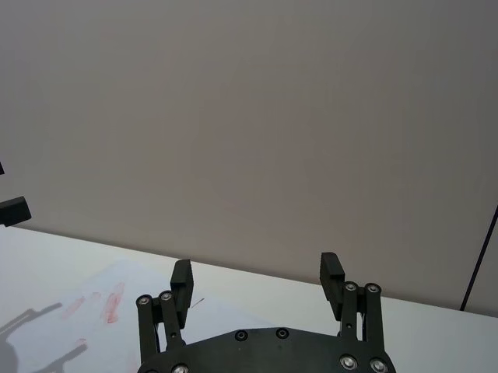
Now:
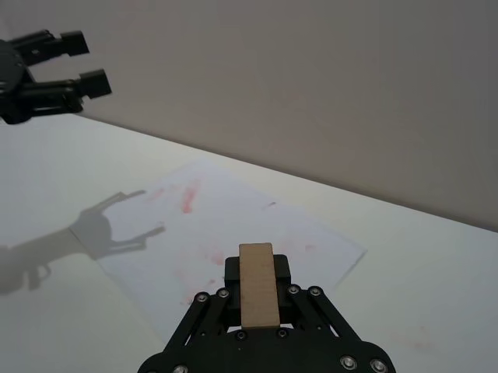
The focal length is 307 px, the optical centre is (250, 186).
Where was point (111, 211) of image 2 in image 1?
[18, 336]
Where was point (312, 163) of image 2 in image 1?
[236, 253]
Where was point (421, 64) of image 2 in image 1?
[314, 168]
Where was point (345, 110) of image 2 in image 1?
[259, 206]
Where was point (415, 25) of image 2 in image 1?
[305, 140]
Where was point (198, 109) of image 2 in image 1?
[120, 210]
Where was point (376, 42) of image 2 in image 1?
[277, 152]
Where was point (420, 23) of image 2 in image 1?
[308, 139]
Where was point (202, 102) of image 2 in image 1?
[125, 202]
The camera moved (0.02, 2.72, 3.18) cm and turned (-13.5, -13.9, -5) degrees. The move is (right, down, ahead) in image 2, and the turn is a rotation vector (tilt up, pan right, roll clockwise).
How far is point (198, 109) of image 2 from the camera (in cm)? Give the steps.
Same point in image 1: (120, 210)
Lens distortion: small
Without the rotation = (120, 210) rotated by (13.5, 13.9, 5) degrees = (202, 130)
Disparity in y = 130 - 109 = 21 px
Pixels from centre = 130 - 186 = -56 px
Depth = (focal length × move down - pixels from centre × move ahead) / disparity = (307 × 2.72 - (-56) × 3.18) / 21 = (835.04 - (-178.08)) / 21 = 1013.12 / 21 = 48.2 cm
